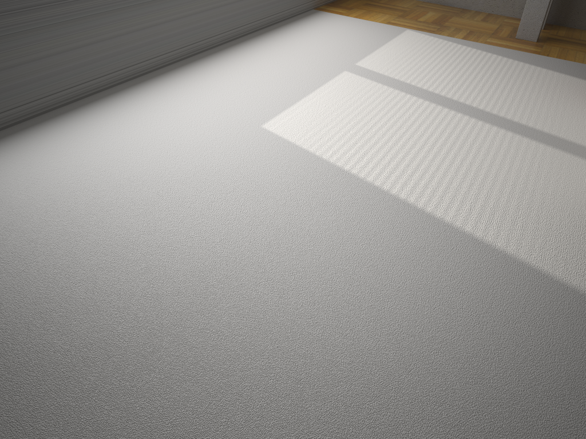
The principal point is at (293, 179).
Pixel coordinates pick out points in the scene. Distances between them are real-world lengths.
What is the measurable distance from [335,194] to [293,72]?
1.64 m

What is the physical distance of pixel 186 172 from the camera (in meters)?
2.48

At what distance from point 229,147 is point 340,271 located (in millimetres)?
1076

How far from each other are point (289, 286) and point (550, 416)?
2.97ft

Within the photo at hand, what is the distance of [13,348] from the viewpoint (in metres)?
1.55

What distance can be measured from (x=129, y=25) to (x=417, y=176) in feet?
6.79

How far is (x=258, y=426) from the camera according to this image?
139 cm

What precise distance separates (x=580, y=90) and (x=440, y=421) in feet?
10.9

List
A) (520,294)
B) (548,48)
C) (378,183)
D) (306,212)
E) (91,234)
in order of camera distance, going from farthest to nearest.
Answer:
(548,48) > (378,183) > (306,212) > (91,234) > (520,294)

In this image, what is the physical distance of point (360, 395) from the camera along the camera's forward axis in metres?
1.49

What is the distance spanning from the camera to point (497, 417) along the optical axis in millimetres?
1457

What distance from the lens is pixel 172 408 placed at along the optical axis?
141 centimetres

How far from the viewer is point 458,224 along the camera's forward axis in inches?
88.9

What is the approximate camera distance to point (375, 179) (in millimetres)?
2539

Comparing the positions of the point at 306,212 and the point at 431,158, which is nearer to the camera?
the point at 306,212

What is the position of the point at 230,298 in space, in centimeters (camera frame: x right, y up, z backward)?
(-22, -42, -178)

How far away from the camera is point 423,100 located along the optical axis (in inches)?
137

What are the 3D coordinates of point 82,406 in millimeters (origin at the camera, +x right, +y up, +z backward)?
(-582, -629, -1400)

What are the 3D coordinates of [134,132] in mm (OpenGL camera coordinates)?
(-877, 259, -2795)

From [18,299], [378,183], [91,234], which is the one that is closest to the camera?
[18,299]

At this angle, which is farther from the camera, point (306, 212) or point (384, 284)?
point (306, 212)

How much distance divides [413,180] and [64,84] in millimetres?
2072

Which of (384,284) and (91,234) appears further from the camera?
(91,234)
